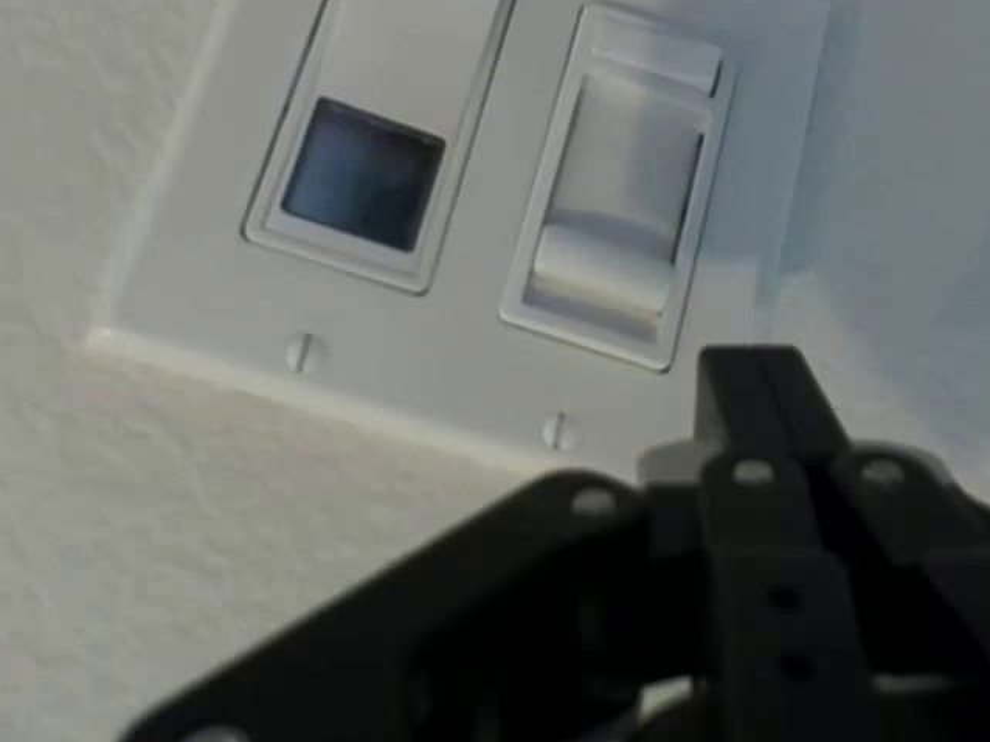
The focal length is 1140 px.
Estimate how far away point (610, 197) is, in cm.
21.3
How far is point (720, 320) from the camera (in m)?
0.213
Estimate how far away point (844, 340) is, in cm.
22.4
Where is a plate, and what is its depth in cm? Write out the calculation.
Location: (528, 79)
Opposite edges: (199, 67), (777, 283)
Size in the image = √((777 - 199)² + (283 - 67)²) = 617 px
Real size ≈ 11.4 cm
Depth = focal length · real size / size in the image = 1140 · 11.4 / 617 = 21.1 cm
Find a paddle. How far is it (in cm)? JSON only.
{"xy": [411, 33], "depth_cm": 21.2}
